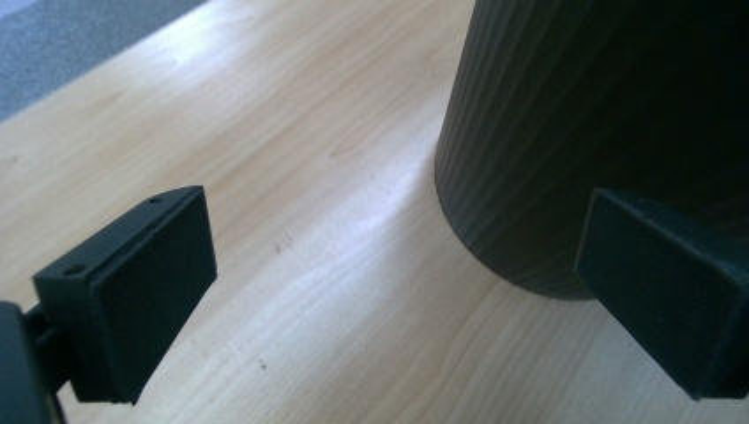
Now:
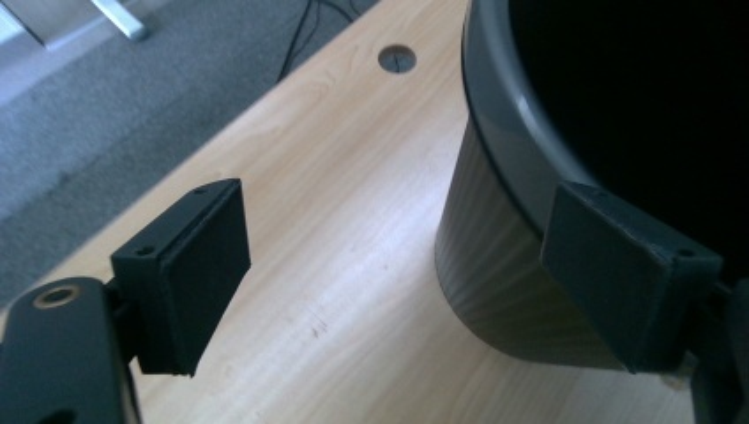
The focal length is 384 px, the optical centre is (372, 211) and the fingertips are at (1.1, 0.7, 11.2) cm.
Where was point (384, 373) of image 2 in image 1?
[362, 302]
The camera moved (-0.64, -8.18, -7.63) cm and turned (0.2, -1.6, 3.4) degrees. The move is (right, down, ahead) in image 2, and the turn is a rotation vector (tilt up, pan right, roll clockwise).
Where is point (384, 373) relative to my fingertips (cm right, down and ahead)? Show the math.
In image 1: (362, 302)
Lens distortion: small
Without the rotation = (362, 302) rotated by (-0.2, 1.6, -3.4) degrees = (378, 304)
Disparity in y = 304 − 373 = -69 px
Pixels from centre = 304 − 211 = 93 px
Depth = (focal length × move down − pixels from centre × move ahead) ÷ disparity = (384 × (-8.18) − 93 × (-7.63)) ÷ (-69) = (-3141.12 − (-709.59)) ÷ (-69) = -2431.53 ÷ (-69) = 35.2 cm
Right of the camera = (x − centre x) × depth ÷ focal length = (384 − 372) × 35.2 ÷ 384 = 1.1 cm
Down from the camera = (y − centre y) × depth ÷ focal length = (373 − 211) × 35.2 ÷ 384 = 14.9 cm
From the fingertips = (right, down, depth) − fingertips = (1.1, 14.9, 35.2) − (1.1, 0.7, 11.2) = (0.0, 14.2, 24.0) cm
Would closing now pinch that exact spot? no
